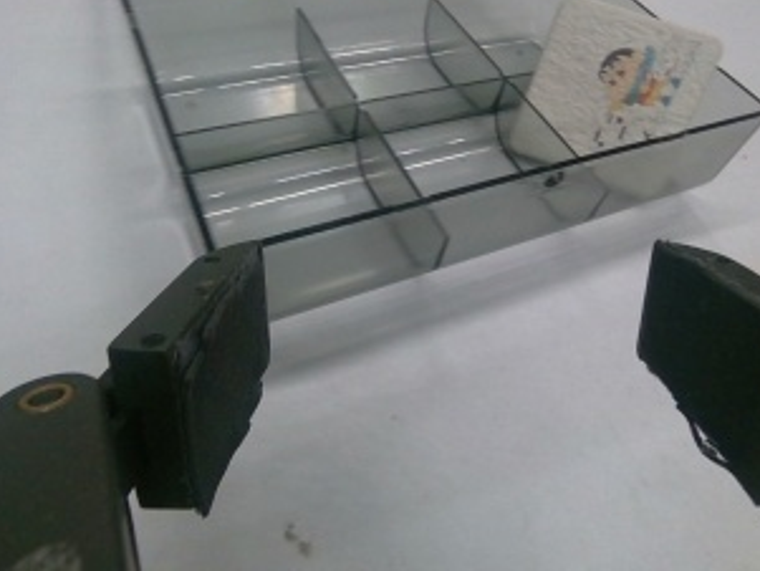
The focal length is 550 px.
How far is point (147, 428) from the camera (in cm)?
6.1
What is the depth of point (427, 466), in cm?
13.9
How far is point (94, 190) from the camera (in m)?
0.176
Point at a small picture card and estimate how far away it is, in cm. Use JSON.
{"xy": [627, 66], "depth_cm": 19.3}
